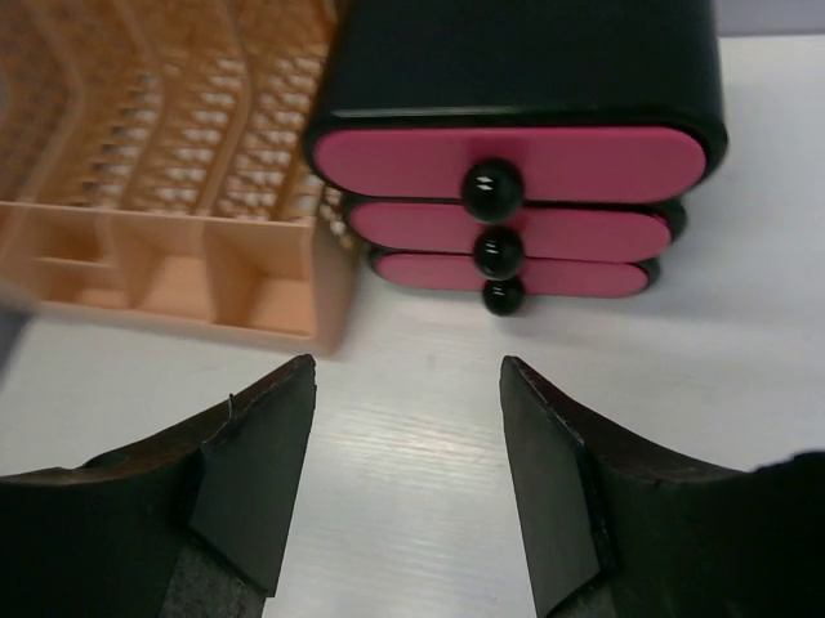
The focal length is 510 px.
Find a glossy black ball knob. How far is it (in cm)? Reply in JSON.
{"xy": [494, 186], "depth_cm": 23.1}
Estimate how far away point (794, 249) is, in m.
0.351
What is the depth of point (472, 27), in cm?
24.5
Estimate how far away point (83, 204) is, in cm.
42.4
